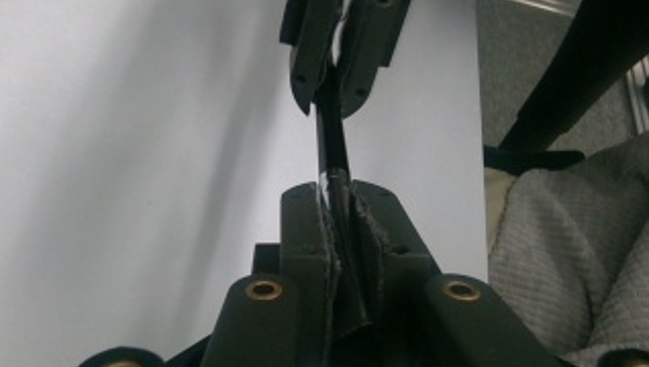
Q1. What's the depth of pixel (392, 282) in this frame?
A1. Around 0.077 m.

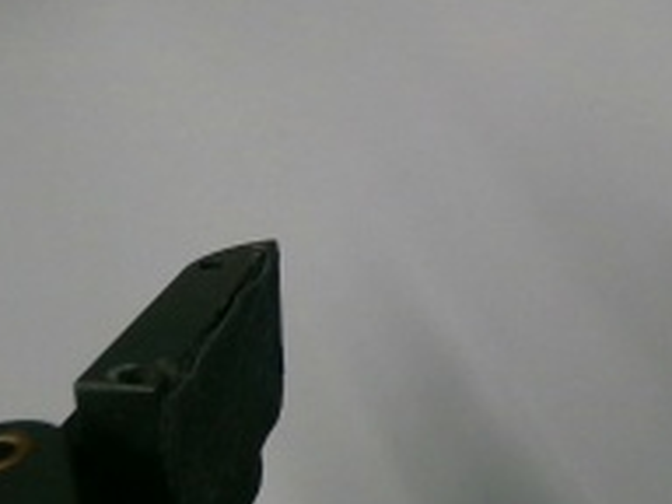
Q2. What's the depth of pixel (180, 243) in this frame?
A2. Around 0.193 m.

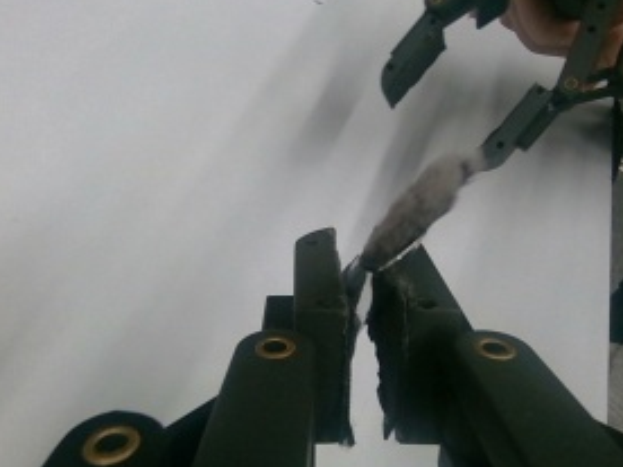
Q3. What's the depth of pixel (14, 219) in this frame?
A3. Around 0.228 m.

